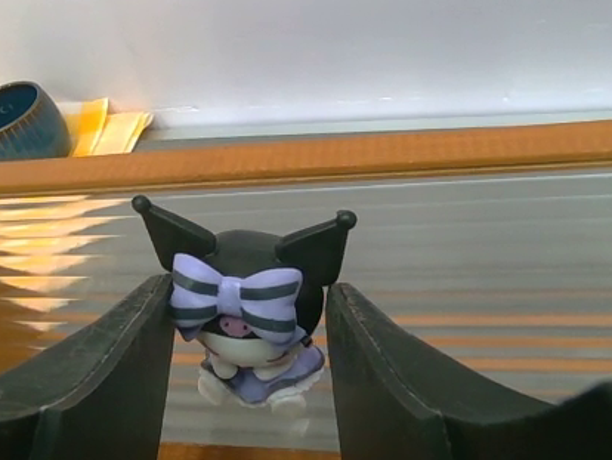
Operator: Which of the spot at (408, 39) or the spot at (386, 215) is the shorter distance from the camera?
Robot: the spot at (386, 215)
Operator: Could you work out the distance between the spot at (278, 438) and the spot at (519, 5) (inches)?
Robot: about 15.3 in
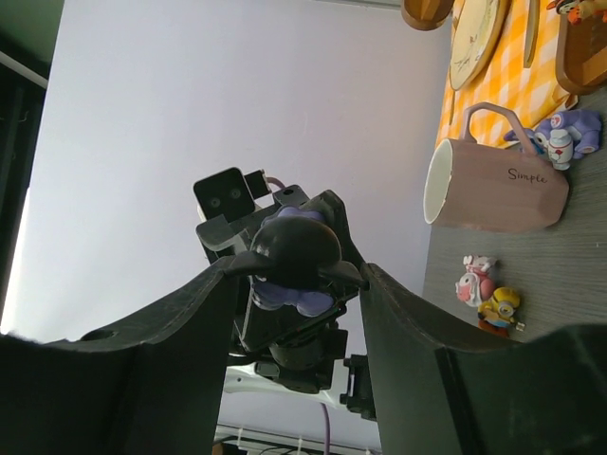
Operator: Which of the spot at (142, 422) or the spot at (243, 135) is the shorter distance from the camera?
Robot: the spot at (142, 422)
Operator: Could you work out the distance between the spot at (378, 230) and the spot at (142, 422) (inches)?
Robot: about 30.2 in
